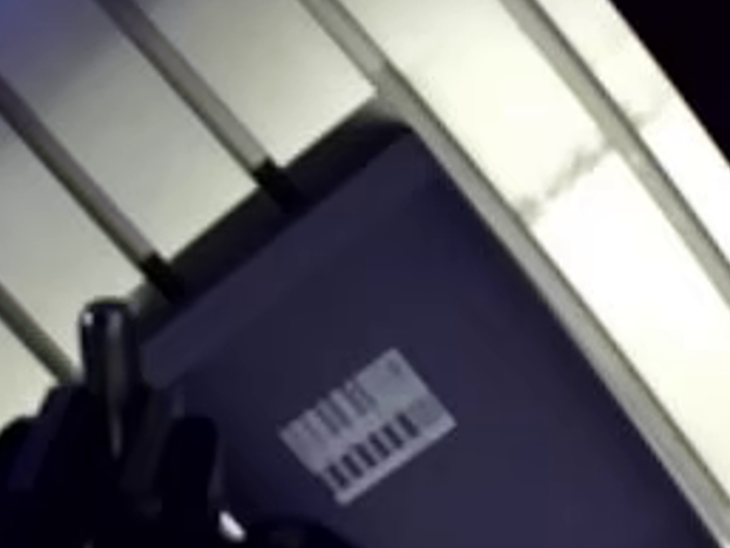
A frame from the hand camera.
What distance is there between pixel (134, 171) and the white barcode label located at (362, 427)?
1: 499 mm
2: 241 mm
3: 116 mm
Answer: 3: 116 mm
What distance is there between pixel (663, 475) and pixel (427, 509)?
1: 88 mm
2: 387 mm
3: 144 mm
4: 236 mm
Answer: 1: 88 mm
What distance is there between pixel (595, 458) and pixel (399, 441)?
1: 45 mm
2: 71 mm
Answer: 2: 71 mm
What distance is there between pixel (603, 166) and pixel (629, 52)?
1: 161 mm
2: 101 mm
3: 39 mm
4: 63 mm
Answer: 3: 39 mm
How far away from the viewer does pixel (134, 171) sit?
1: 355 mm
2: 592 mm
Answer: 1: 355 mm
Is the white barcode label located at (362, 427) more distant from the camera than 600 mm?
1: No
2: Yes
Answer: 1: No
